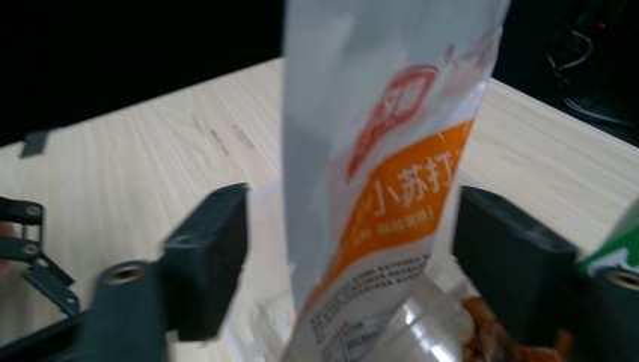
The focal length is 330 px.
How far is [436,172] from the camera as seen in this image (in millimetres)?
123

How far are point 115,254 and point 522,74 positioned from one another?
1.360 m

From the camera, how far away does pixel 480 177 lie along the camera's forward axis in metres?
0.302

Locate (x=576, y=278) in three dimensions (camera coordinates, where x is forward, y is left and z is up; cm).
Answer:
(6.5, -5.2, -2.0)

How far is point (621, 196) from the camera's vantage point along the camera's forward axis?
27.8 cm

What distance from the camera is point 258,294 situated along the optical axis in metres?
0.233

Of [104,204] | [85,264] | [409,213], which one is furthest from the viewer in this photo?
[104,204]

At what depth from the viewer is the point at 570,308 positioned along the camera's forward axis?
6.6 cm

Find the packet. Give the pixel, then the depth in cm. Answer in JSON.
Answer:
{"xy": [392, 165], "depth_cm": 11.4}

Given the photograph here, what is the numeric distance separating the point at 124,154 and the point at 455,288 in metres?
0.340

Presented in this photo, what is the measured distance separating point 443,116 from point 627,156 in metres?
0.318

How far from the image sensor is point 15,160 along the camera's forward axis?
0.346 metres

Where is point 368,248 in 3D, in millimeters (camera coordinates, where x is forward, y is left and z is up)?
(123, -19, -25)

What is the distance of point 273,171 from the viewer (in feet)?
1.047

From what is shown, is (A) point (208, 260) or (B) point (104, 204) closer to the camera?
(A) point (208, 260)

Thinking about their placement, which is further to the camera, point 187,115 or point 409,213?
point 187,115

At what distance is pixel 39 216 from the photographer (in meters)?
0.194
